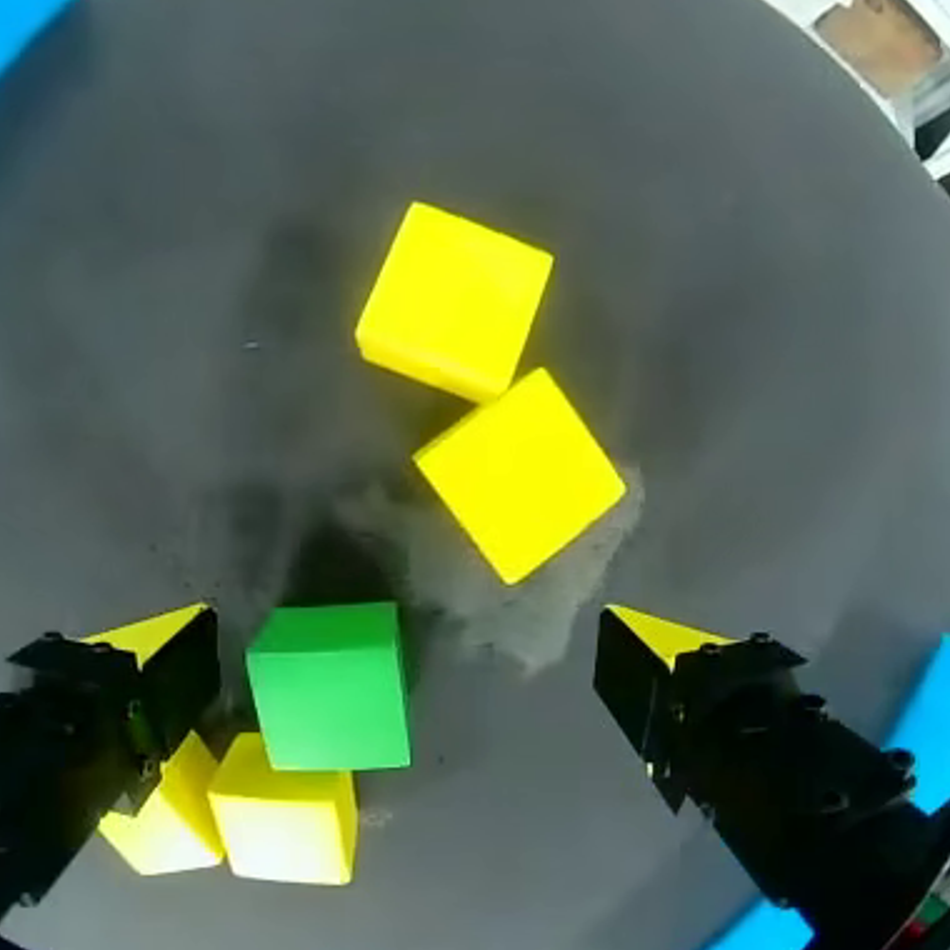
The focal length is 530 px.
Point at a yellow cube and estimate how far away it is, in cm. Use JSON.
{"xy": [456, 291], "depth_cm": 9.0}
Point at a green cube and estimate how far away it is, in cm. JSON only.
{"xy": [323, 661], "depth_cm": 8.6}
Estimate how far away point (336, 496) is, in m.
0.117
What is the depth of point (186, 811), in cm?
8.9
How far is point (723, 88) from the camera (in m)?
0.125
